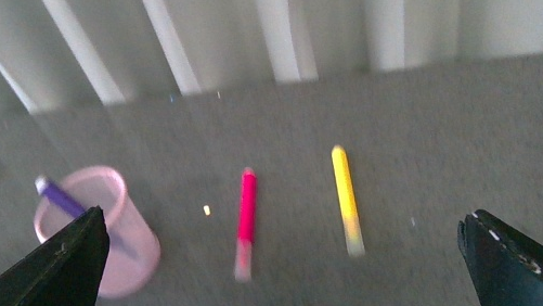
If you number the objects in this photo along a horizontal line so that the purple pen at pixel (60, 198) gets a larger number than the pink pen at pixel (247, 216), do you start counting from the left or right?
Right
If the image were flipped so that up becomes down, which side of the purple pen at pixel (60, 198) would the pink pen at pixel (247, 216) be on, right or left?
Right
